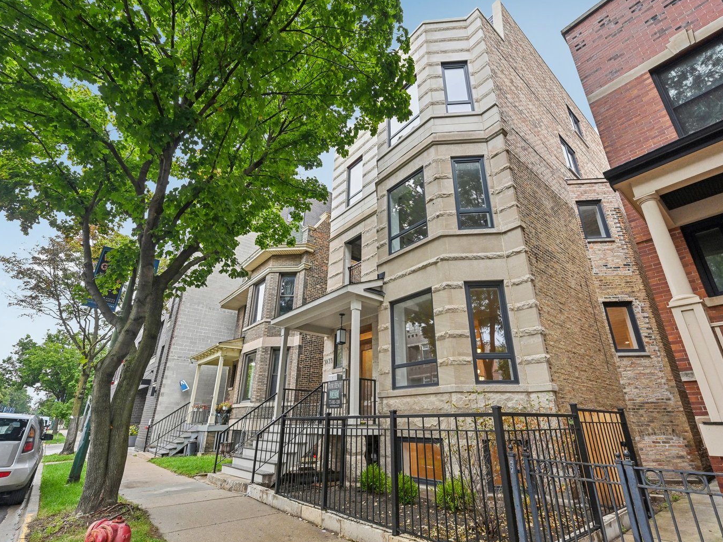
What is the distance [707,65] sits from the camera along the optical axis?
6578 millimetres

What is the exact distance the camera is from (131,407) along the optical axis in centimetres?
644

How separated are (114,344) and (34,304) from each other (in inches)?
555

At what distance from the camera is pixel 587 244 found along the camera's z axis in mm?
11019

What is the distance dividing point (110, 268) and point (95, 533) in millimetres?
6782

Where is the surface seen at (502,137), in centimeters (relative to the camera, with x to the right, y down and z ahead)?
(349, -331, 916)

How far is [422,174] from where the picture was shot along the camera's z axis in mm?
10038

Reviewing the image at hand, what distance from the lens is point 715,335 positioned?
193 inches

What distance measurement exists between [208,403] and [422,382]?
46.2ft

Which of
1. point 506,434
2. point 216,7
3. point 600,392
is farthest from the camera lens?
point 600,392

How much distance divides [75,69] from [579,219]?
1246cm

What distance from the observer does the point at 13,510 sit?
280 inches

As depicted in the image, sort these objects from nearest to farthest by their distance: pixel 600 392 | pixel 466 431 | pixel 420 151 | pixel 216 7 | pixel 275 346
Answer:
pixel 466 431 → pixel 216 7 → pixel 600 392 → pixel 420 151 → pixel 275 346

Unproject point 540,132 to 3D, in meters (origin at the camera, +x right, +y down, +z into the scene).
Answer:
(5.48, -4.26, 11.31)

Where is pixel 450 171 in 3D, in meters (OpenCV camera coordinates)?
(2.26, -2.53, 9.38)

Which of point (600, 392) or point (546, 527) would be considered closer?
point (546, 527)

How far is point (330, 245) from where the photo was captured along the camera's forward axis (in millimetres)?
13690

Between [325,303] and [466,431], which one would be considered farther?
[325,303]

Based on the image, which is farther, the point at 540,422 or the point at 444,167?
the point at 444,167

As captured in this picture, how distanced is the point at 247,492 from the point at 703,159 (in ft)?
31.5

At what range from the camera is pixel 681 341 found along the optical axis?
568cm

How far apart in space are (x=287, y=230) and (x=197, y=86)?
4930mm

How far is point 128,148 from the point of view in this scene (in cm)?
861
